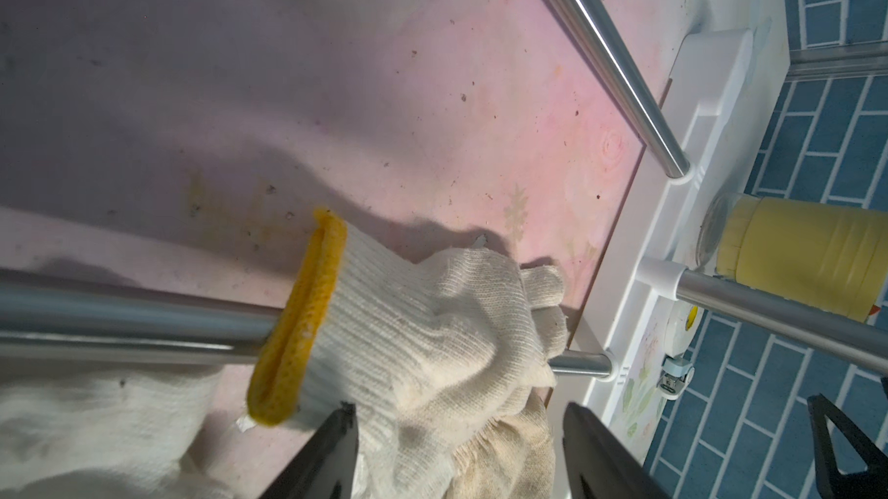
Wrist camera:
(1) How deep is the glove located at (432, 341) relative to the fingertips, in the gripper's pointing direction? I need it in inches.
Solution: 1.2 in.
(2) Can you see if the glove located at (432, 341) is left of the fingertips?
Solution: Yes.
